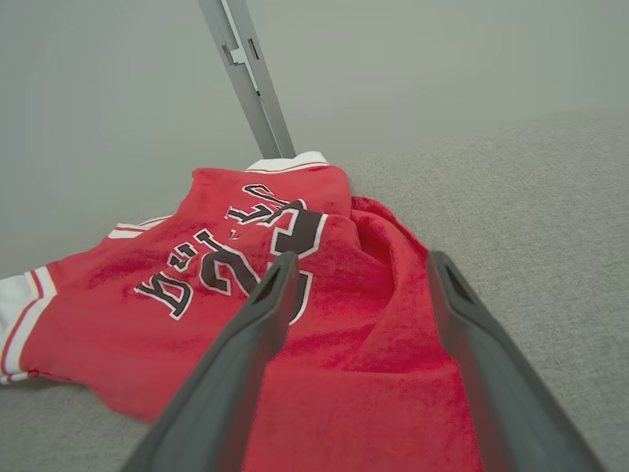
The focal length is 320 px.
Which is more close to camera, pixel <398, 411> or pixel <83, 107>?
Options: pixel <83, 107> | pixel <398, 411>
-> pixel <398, 411>
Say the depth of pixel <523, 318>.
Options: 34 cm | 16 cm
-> 16 cm
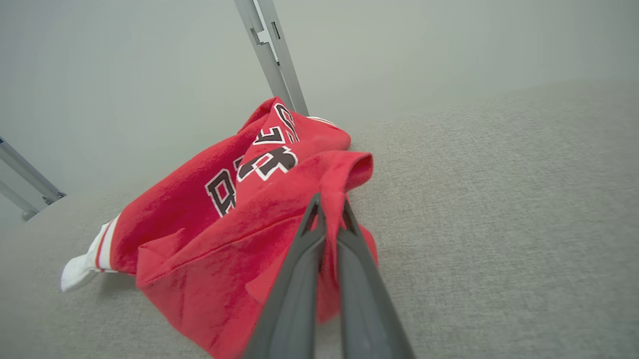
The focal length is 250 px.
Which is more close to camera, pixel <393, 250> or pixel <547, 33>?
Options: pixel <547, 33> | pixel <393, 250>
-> pixel <393, 250>
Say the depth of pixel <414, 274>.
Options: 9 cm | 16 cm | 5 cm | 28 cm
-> 16 cm
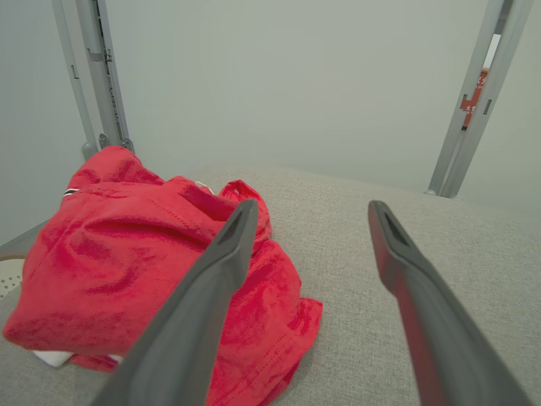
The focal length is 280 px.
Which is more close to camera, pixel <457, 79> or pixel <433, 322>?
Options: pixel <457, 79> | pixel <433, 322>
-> pixel <433, 322>
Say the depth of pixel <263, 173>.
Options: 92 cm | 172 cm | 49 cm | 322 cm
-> 49 cm
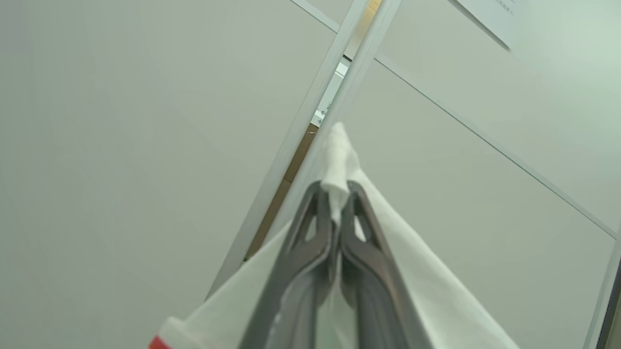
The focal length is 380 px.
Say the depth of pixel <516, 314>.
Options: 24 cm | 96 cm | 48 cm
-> 96 cm
